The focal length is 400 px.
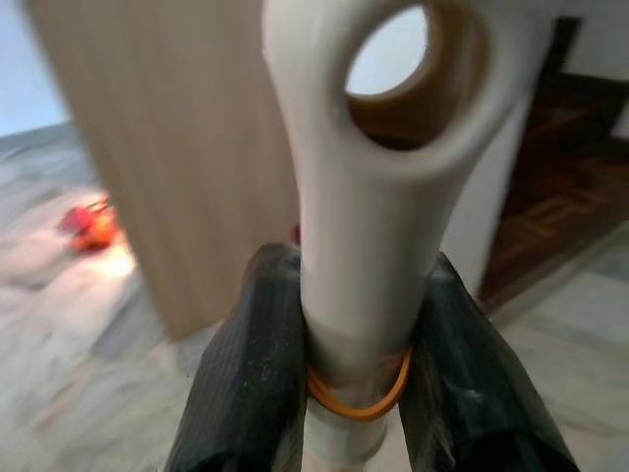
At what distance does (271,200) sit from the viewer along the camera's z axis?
988 millimetres

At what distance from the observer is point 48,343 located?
42.52 inches

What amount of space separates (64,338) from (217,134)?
73.3 cm

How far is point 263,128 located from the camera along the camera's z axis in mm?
886

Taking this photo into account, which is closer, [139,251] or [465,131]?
[465,131]

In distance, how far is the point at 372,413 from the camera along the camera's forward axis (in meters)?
0.074

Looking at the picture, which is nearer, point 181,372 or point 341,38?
point 341,38

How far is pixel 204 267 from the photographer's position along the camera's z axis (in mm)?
979

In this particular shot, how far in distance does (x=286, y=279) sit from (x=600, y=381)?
3.489 feet

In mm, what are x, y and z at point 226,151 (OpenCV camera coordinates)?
(-198, -178, 869)

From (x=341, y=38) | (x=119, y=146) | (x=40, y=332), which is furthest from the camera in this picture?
(x=40, y=332)

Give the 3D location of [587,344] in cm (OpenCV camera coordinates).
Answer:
(63.7, 26.2, 94.5)

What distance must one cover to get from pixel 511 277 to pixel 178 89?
2.660ft

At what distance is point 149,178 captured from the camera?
2.707ft

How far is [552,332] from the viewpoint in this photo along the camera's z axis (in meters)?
0.980

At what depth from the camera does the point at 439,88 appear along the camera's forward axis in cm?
6.7

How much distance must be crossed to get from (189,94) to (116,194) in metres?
0.249

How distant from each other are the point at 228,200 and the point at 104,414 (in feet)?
1.817

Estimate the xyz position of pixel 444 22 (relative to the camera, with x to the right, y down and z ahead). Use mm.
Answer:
(20, -33, 62)

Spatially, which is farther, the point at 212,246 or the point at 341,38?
the point at 212,246

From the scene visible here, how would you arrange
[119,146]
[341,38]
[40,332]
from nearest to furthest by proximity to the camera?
[341,38]
[119,146]
[40,332]

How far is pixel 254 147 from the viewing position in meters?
0.893

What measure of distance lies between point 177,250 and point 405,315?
3.009ft
